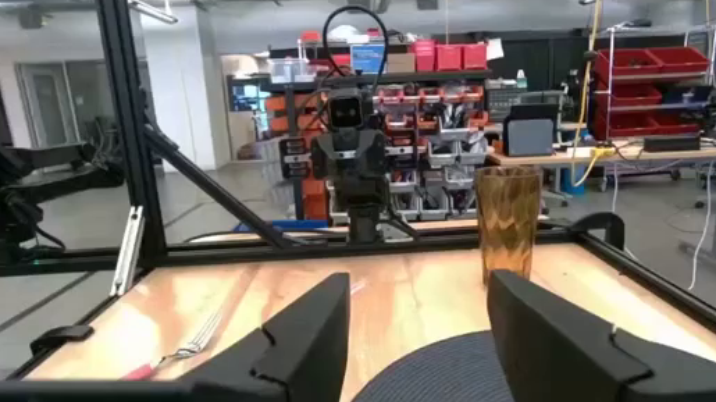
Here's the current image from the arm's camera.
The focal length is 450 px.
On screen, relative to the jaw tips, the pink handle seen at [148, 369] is lower.
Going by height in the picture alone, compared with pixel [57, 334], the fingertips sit higher.
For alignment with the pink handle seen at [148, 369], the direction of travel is left.
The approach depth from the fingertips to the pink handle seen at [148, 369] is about 27.5 cm.
